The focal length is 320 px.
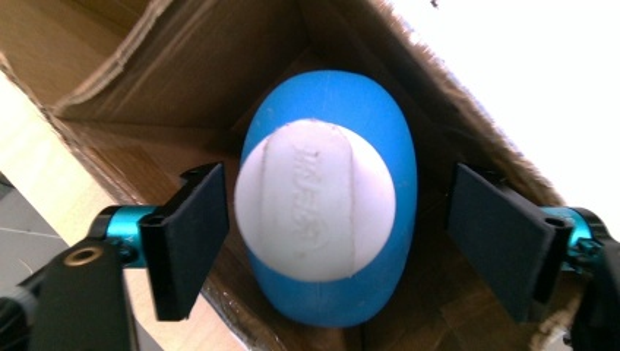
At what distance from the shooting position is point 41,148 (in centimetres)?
28.7

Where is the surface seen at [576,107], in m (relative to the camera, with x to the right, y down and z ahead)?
(0.194, -0.050, 0.229)

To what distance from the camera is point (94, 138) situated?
0.333 feet

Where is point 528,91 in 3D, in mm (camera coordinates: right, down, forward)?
(161, -62, 232)

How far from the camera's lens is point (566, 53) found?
0.226m

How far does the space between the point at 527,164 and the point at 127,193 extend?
4.49 inches

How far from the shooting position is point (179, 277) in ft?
0.227

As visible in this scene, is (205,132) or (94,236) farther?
(205,132)

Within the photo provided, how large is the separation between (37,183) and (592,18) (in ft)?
1.547

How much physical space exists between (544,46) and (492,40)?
0.037 meters

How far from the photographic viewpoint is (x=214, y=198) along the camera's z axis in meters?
0.090

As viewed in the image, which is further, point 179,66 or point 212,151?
point 212,151

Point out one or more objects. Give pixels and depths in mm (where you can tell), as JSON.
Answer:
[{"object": "blue bottle", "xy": [370, 110], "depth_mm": 104}, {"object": "white cap", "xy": [315, 201]}]

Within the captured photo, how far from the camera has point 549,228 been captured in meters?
0.062

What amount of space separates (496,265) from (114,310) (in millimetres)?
82

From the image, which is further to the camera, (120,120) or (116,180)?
(120,120)

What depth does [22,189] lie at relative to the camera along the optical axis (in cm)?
29.3

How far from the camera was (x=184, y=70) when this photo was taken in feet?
0.417
